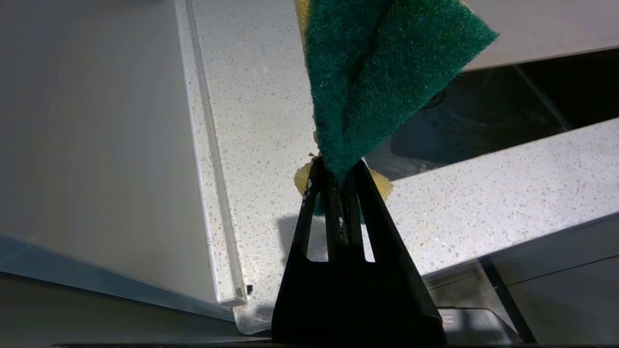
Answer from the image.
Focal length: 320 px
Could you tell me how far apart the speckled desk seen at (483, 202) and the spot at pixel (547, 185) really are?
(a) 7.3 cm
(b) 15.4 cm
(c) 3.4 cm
a
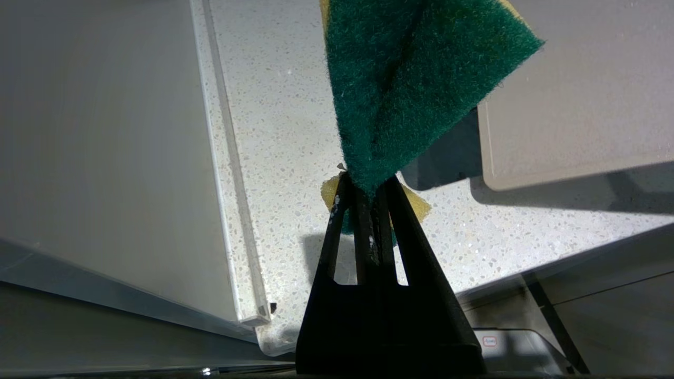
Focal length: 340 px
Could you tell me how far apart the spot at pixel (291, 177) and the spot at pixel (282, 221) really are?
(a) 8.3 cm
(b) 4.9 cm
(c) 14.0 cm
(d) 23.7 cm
b
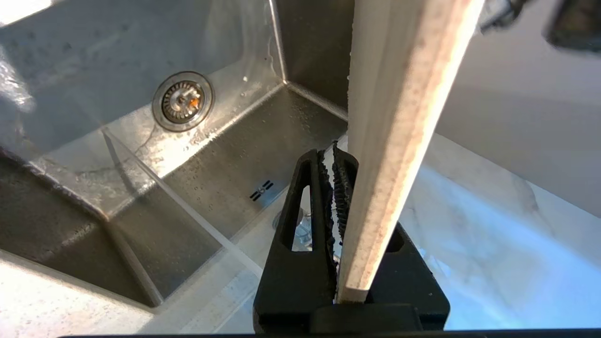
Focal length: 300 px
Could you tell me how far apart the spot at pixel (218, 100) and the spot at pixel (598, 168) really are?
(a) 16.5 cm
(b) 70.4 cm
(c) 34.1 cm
b
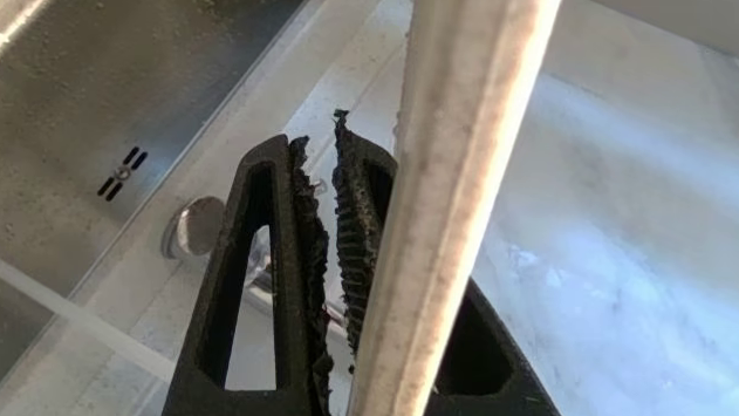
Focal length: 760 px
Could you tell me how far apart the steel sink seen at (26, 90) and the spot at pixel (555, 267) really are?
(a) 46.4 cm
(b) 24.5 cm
a
